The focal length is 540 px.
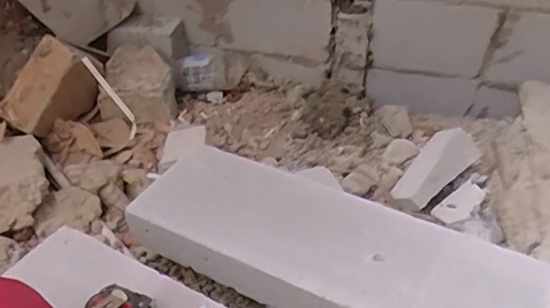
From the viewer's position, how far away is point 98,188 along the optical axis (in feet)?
3.14

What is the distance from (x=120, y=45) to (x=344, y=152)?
55.0 cm

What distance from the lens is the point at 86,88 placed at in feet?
3.61

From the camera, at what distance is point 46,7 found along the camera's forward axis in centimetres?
114.9

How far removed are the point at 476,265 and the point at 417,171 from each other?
0.33 m

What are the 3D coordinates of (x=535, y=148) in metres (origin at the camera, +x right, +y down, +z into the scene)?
(0.475, -0.011, 0.978)

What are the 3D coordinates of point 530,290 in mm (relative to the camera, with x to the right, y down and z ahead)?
(314, 168, 659)

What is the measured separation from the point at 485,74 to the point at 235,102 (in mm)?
564

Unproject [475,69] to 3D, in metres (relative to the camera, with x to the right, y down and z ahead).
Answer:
(0.442, -0.187, 1.184)

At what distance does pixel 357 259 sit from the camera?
2.349ft

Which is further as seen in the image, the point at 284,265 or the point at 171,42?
the point at 171,42

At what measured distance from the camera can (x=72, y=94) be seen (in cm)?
109.3

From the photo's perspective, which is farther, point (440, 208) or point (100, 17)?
point (100, 17)

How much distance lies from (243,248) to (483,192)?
0.52 metres

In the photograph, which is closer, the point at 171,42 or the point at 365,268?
the point at 365,268

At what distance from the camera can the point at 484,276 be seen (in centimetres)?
68.2

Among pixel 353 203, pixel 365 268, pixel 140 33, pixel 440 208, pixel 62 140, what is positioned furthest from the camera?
pixel 140 33

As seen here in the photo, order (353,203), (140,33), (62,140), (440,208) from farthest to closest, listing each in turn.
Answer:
1. (140,33)
2. (62,140)
3. (440,208)
4. (353,203)

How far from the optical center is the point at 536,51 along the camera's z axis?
1128 mm

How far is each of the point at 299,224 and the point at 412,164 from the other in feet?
1.19

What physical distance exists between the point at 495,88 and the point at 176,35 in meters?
0.73

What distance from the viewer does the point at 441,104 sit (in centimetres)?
126.0

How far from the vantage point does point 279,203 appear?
81.2 cm
